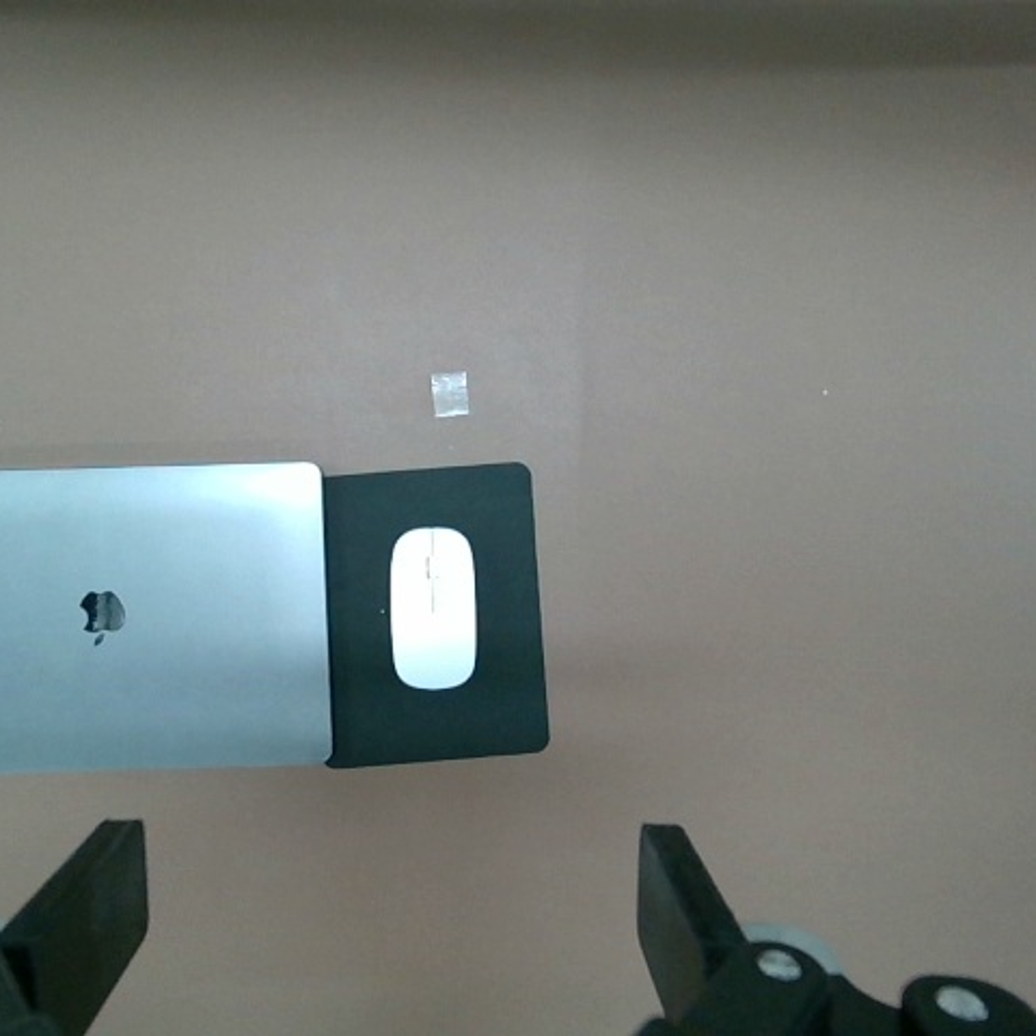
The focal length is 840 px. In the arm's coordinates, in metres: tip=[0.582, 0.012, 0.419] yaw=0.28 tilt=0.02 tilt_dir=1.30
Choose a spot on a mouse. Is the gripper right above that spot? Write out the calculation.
Mouse: pixel (434, 607)
Spot straight below the gripper: (428, 571)
Error right in the image ≈ 0.004 m
Error up in the image ≈ -0.026 m
Image right, in the arm's axes = (cos(yaw), sin(yaw)) = (cos(0.28), sin(0.28)) = (0.961, 0.276)
Image up, in the arm's axes = (-sin(yaw), cos(yaw)) = (-0.276, 0.961)
Move = error right · image right + error up · image up = 0.004 · (0.961, 0.276) + (-0.026) · (-0.276, 0.961) = (0.011, -0.024) m
Goal = tip + move = (0.582, 0.012) + (0.011, -0.024) = (0.593, -0.012) m
Distance to move = √(0.011² + (-0.024)²) = 0.026 m
Lined up (within 0.02 m)? 0.026 ≥ 0.02, so no
